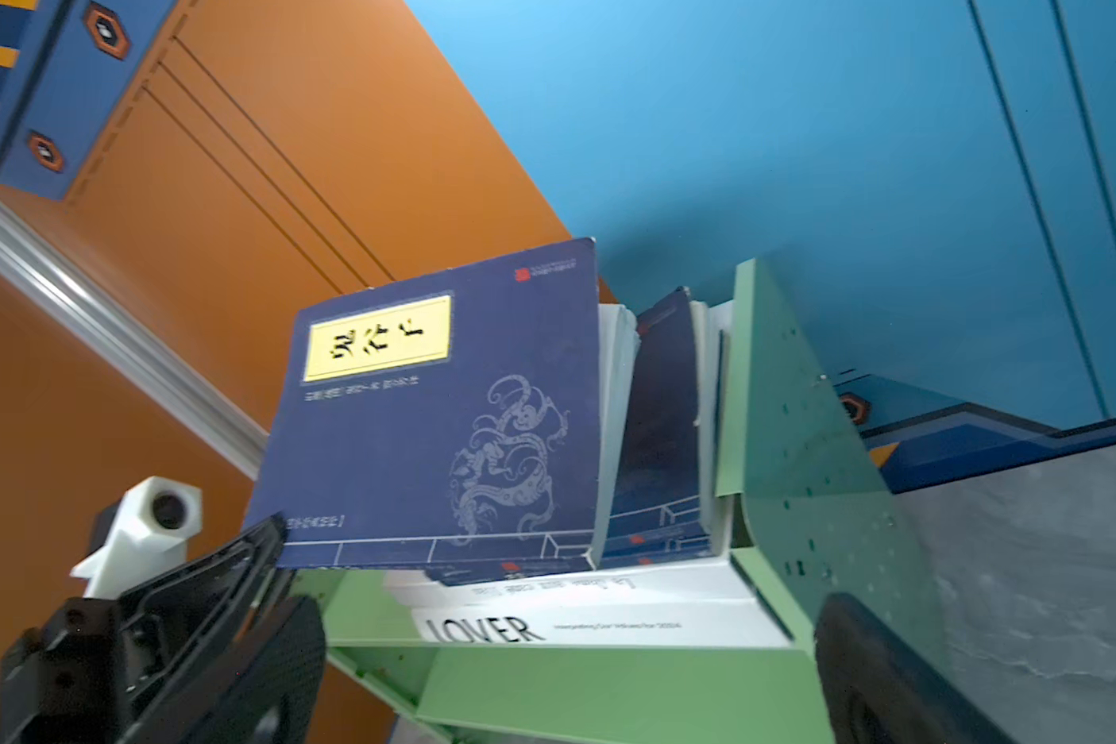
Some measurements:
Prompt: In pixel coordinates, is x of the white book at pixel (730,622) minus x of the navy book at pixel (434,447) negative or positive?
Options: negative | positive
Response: positive

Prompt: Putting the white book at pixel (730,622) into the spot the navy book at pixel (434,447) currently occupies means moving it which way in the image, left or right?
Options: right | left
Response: left

